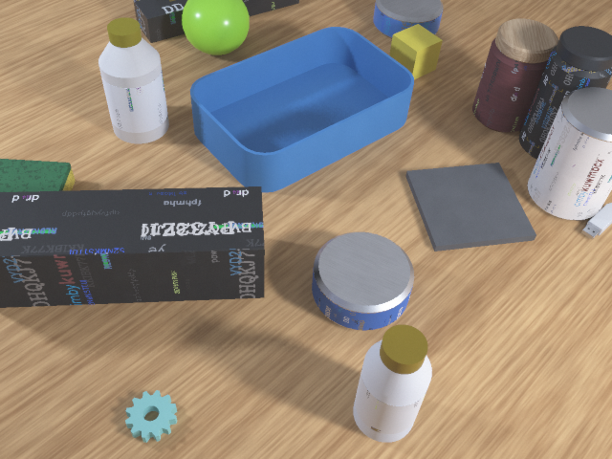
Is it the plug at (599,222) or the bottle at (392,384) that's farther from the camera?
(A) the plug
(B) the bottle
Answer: A
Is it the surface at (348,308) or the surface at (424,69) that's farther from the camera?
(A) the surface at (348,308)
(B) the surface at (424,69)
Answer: B
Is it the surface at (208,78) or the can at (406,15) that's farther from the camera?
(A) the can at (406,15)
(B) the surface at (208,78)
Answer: A
